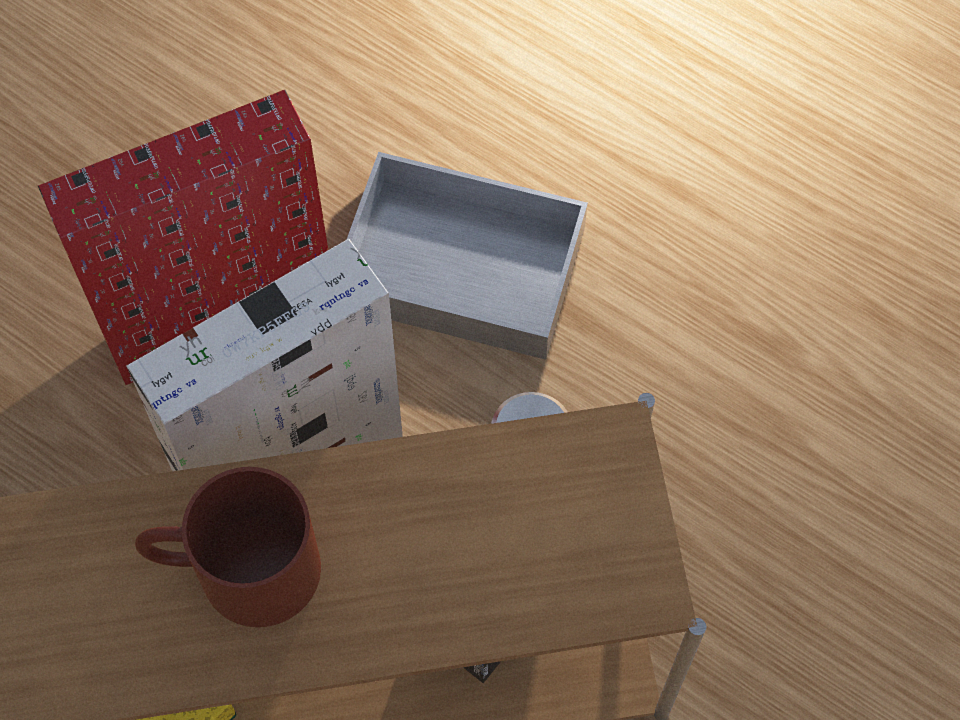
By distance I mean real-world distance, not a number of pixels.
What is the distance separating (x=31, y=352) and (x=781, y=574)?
0.687 meters

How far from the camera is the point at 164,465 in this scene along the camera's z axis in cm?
147.7

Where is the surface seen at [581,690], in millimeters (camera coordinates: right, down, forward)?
(83, 269, 1385)

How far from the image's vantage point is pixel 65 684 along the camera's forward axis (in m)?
1.142

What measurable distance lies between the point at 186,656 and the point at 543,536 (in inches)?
10.13

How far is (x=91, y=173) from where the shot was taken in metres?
1.292

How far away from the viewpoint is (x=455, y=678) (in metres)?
1.389

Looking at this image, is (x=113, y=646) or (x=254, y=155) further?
(x=254, y=155)

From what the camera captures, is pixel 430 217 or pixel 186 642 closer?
pixel 186 642

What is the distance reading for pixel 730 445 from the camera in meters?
1.486

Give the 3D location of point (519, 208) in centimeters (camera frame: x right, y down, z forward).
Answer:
(3.6, -14.0, 157.2)

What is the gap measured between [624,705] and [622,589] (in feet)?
0.793

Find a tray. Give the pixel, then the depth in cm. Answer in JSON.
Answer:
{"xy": [468, 252], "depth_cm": 156.4}

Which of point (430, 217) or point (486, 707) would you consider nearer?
point (486, 707)

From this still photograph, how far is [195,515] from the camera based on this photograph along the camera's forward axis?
1118mm

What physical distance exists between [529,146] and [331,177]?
0.623 ft

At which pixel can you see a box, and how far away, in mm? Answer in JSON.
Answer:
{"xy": [190, 223], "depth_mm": 1332}

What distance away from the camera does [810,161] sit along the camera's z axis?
161.1cm

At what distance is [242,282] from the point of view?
144.6 cm
